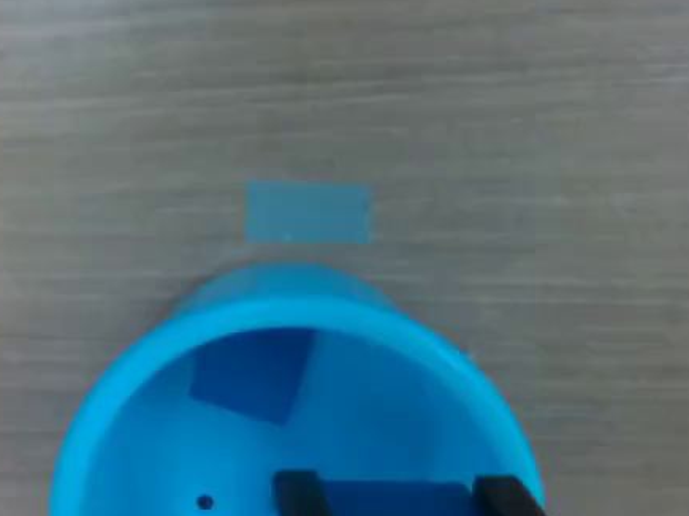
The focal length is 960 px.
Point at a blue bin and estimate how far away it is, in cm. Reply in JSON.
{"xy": [285, 368], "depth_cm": 23.6}
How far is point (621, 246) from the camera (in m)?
0.258
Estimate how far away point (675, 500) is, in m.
0.267
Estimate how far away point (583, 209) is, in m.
0.257
